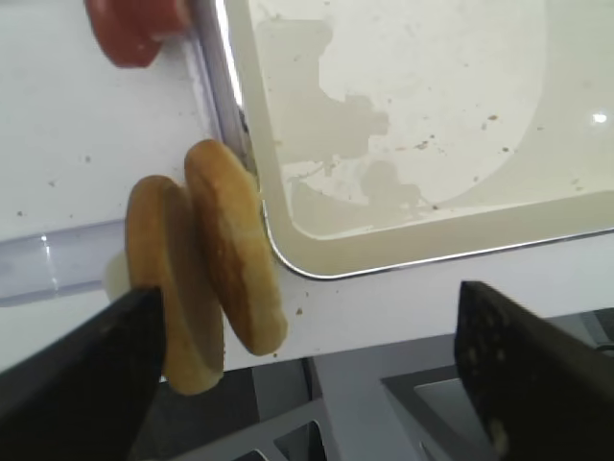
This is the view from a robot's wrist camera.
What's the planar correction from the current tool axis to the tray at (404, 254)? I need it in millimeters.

right by 46, down by 32

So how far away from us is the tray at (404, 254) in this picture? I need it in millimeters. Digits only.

224

